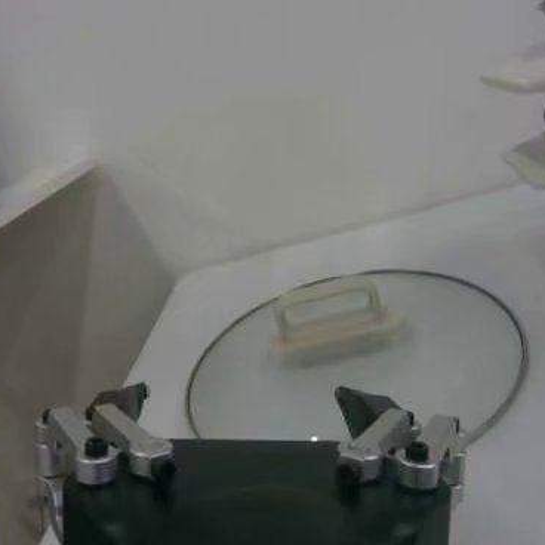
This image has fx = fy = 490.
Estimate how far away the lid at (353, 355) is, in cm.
41.9
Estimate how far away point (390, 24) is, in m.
0.551
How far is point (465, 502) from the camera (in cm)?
26.9
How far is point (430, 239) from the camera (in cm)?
55.2
